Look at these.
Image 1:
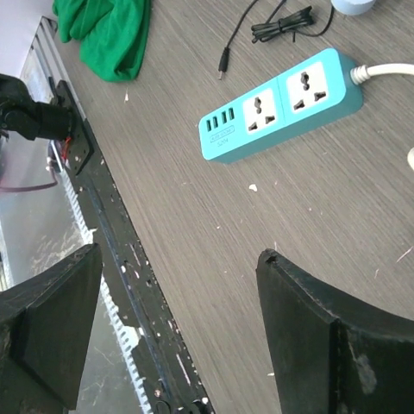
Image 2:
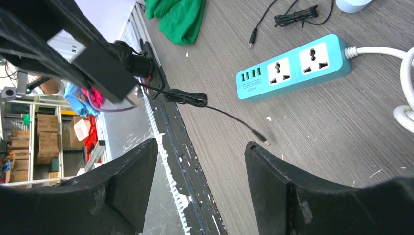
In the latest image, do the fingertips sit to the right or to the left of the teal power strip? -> left
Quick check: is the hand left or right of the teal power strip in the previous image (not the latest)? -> left
